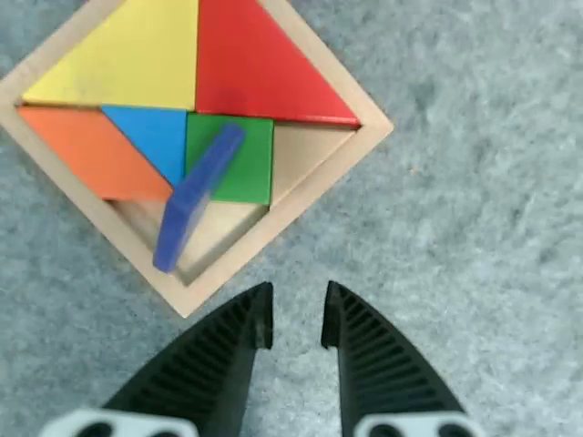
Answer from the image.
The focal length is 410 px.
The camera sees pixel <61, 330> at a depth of 17.9 centimeters.
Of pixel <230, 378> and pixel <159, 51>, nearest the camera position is pixel <230, 378>.
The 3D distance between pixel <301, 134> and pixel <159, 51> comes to 6.5 centimeters.
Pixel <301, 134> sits 17.1 centimeters from the camera.
